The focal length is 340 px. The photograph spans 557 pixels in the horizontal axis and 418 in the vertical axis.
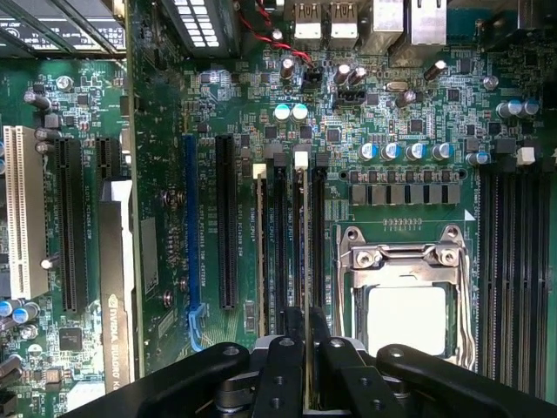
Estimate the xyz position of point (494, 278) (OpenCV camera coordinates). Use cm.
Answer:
(12.2, 3.7, 19.1)

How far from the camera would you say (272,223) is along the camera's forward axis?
0.602ft

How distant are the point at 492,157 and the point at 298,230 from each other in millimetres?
115

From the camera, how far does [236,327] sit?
0.188 meters

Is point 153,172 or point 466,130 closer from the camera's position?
point 153,172

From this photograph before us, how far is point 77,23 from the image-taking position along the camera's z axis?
0.479 ft

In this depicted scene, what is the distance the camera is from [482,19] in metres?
0.177

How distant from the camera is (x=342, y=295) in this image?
18.6 centimetres

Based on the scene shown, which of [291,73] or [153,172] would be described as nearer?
[153,172]

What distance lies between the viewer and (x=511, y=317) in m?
0.191

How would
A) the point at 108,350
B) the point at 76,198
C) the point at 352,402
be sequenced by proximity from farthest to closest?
the point at 76,198 → the point at 108,350 → the point at 352,402

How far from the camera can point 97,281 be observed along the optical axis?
0.603 ft

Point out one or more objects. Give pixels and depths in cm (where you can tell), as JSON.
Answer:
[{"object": "green motherboard", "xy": [417, 113], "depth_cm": 18.6}, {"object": "thin green memory stick", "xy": [302, 252]}]

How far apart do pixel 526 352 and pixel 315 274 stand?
0.424ft

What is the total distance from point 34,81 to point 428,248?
228mm

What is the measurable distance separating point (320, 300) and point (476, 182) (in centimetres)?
10.8

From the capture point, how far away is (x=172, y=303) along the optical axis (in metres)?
0.147

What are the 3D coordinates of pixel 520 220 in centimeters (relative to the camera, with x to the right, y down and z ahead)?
(13.5, 0.4, 18.9)
